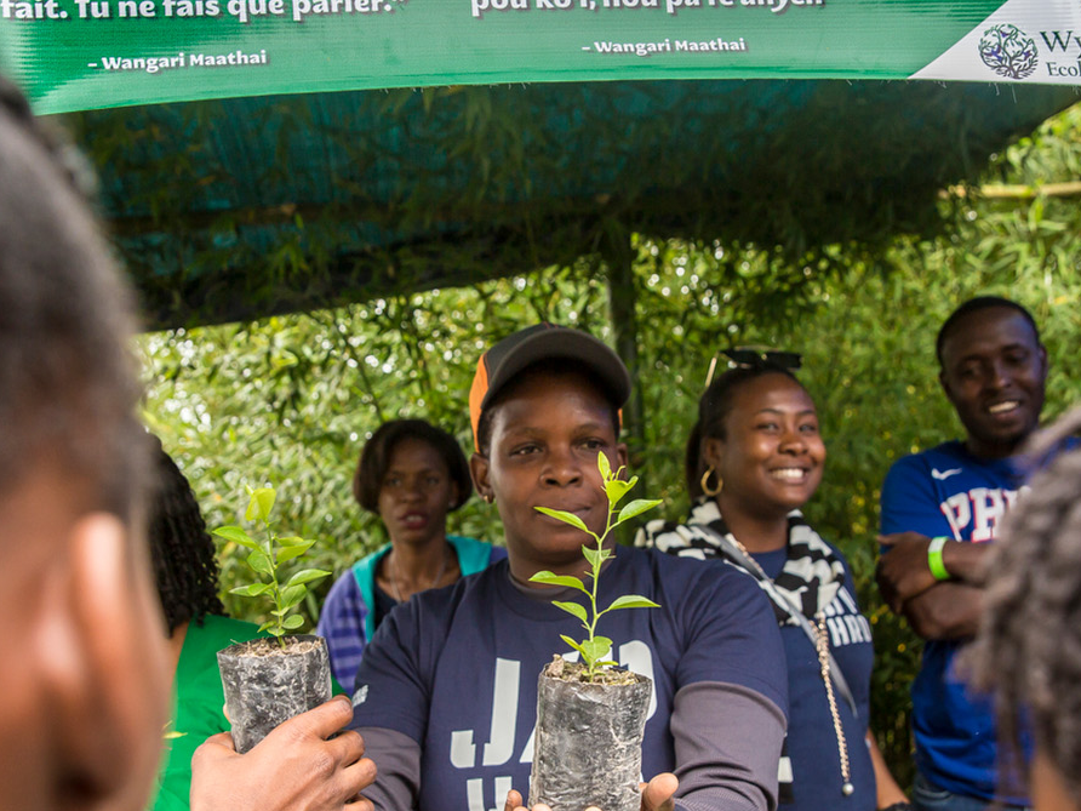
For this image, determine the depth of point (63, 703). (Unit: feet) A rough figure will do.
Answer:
~2 feet
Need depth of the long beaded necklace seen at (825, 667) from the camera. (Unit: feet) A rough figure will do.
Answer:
~6 feet
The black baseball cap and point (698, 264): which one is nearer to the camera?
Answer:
The black baseball cap
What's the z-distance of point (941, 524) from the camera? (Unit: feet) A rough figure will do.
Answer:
~7 feet
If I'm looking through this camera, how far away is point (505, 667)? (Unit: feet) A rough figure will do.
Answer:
~5 feet
